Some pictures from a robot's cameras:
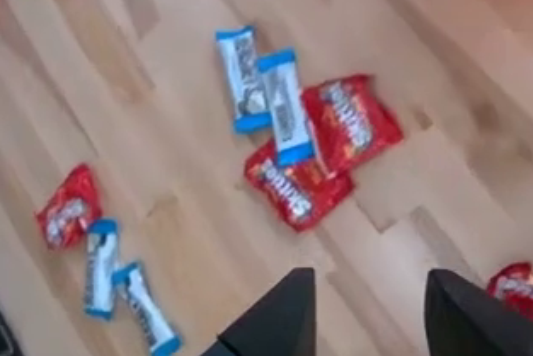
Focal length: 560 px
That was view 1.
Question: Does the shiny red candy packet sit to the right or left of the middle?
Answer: Left

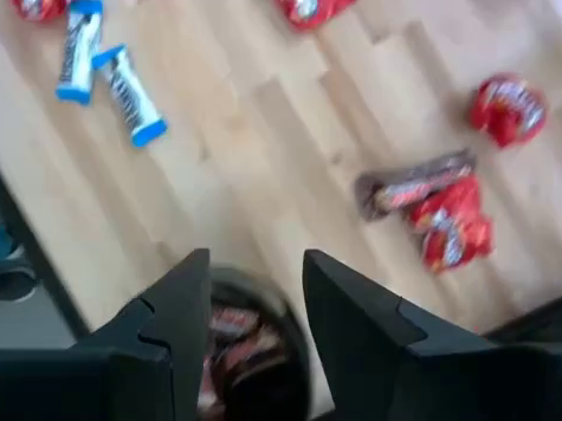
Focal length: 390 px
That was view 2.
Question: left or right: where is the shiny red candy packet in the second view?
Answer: Right

